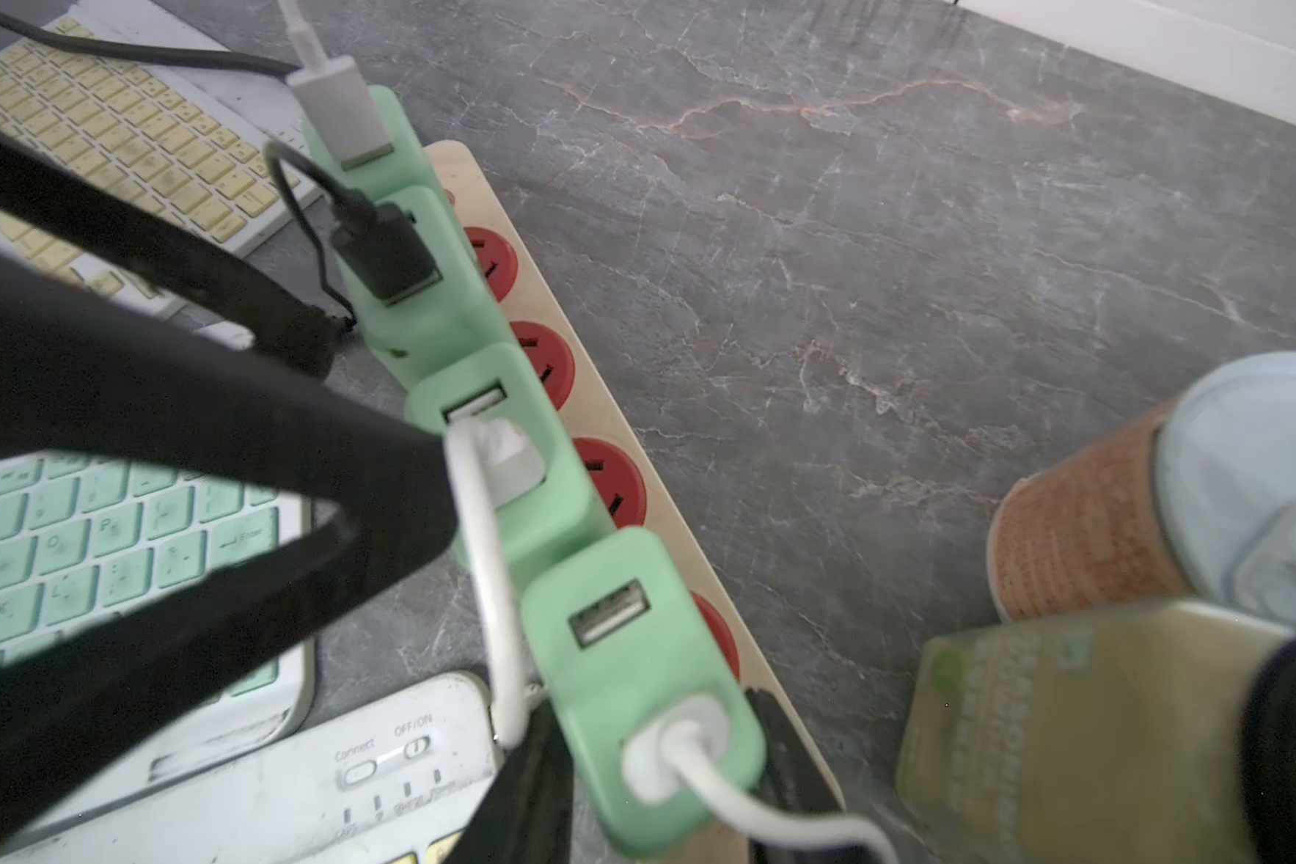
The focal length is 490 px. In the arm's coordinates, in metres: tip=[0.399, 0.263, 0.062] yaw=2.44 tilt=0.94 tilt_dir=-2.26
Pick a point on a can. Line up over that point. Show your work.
Can: pixel (1220, 502)
Where the gripper would land: (658, 719)
Error right in the picture ≈ 0.109 m
Error up in the picture ≈ 0.036 m
Picture right, in the arm's axes = (cos(yaw), sin(yaw)) = (cos(2.44), sin(2.44)) = (-0.764, 0.645)
Picture up, in the arm's axes = (-sin(yaw), cos(yaw)) = (-0.645, -0.764)
Move = error right × picture right + error up × picture up = 0.109 × (-0.764, 0.645) + 0.036 × (-0.645, -0.764) = (-0.106, 0.043) m
Goal = tip + move = (0.399, 0.263) + (-0.106, 0.043) = (0.293, 0.306) m
Distance to move = √((-0.106)² + 0.043²) = 0.114 m
Lined up before the move (within 0.02 m)? 0.114 ≥ 0.02, so no
